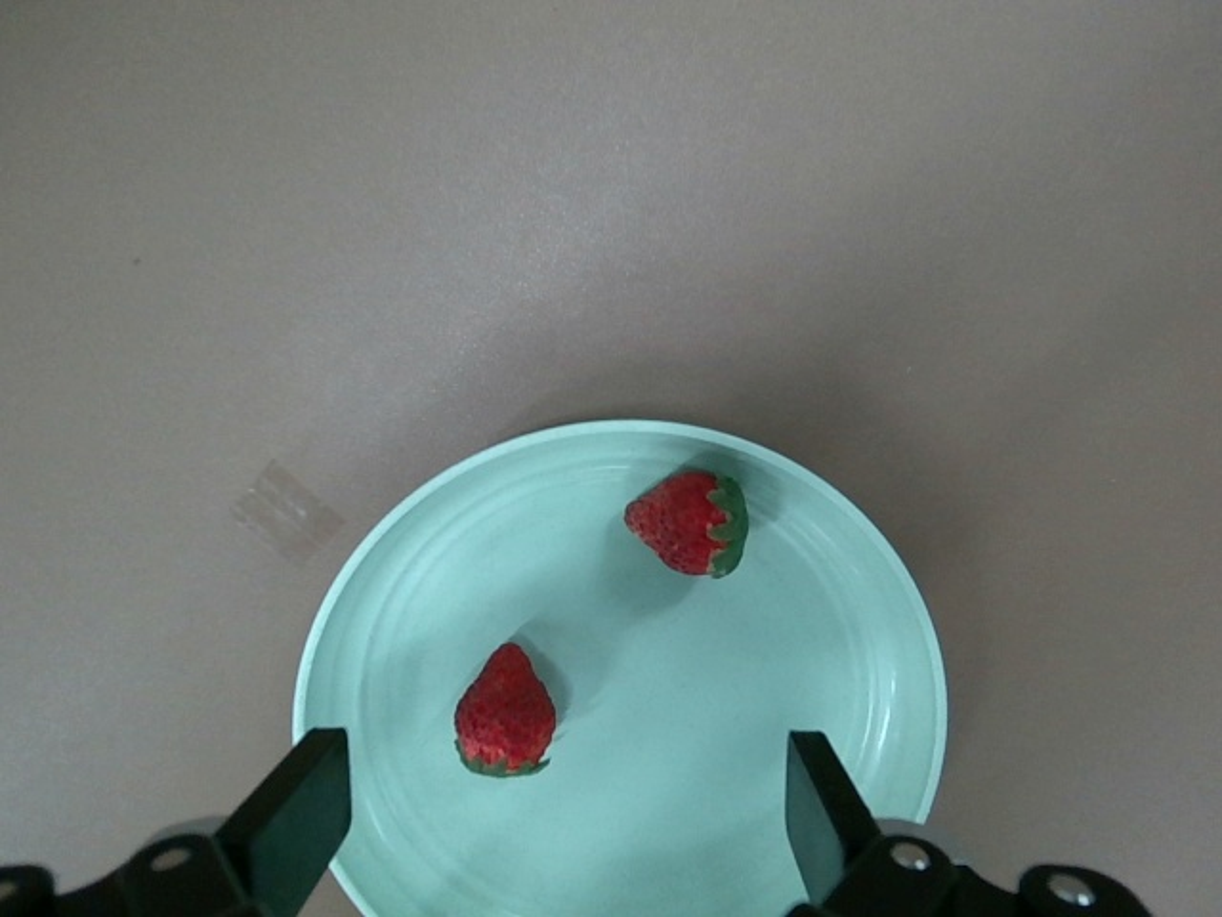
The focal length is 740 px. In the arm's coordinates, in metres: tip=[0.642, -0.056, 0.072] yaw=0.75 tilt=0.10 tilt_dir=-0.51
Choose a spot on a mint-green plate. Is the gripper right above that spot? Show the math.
Mint-green plate: at (680, 677)
Where the gripper would land: (577, 619)
Error right in the picture ≈ 0.034 m
Error up in the picture ≈ -0.021 m
Picture right, in the arm's axes = (cos(yaw), sin(yaw)) = (cos(0.75), sin(0.75)) = (0.732, 0.682)
Picture up, in the arm's axes = (-sin(yaw), cos(yaw)) = (-0.682, 0.732)
Move = error right × picture right + error up × picture up = 0.034 × (0.732, 0.682) + (-0.021) × (-0.682, 0.732) = (0.039, 0.008) m
Goal = tip + move = (0.642, -0.056) + (0.039, 0.008) = (0.681, -0.048) m
Distance to move = √(0.039² + 0.008²) = 0.040 m
Lined up (within 0.02 m)? 0.040 ≥ 0.02, so no
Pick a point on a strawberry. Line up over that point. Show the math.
Strawberry: at (694, 516)
Where the gripper would land: (577, 619)
Error right in the picture ≈ 0.035 m
Error up in the picture ≈ 0.039 m
Picture right, in the arm's axes = (cos(yaw), sin(yaw)) = (cos(0.75), sin(0.75)) = (0.732, 0.682)
Picture up, in the arm's axes = (-sin(yaw), cos(yaw)) = (-0.682, 0.732)
Move = error right × picture right + error up × picture up = 0.035 × (0.732, 0.682) + 0.039 × (-0.682, 0.732) = (-0.001, 0.052) m
Goal = tip + move = (0.642, -0.056) + (-0.001, 0.052) = (0.641, -0.004) m
Distance to move = √((-0.001)² + 0.052²) = 0.052 m
Lined up already (within 0.02 m)? 0.052 ≥ 0.02, so no
